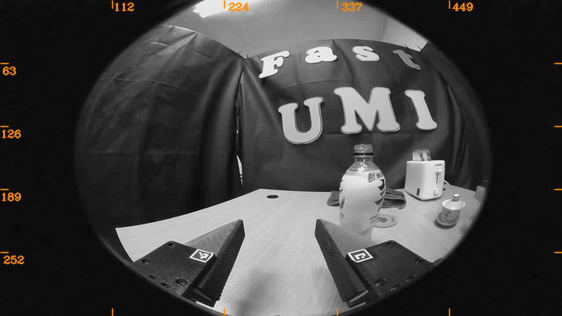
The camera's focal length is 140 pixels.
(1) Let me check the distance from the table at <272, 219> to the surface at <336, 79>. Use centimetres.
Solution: 87.5 centimetres.
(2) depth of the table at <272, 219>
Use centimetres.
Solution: 40.6 centimetres.
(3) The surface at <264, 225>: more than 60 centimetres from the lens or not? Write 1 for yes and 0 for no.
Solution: 0
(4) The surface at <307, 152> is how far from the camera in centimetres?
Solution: 76.0 centimetres.
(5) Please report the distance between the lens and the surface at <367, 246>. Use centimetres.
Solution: 8.1 centimetres.
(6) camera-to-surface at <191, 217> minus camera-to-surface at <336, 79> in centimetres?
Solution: -29.0 centimetres.
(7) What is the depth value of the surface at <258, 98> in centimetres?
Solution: 84.2 centimetres.
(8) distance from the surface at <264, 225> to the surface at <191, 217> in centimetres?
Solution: 26.2 centimetres.
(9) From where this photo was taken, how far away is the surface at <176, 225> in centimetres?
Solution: 29.5 centimetres.
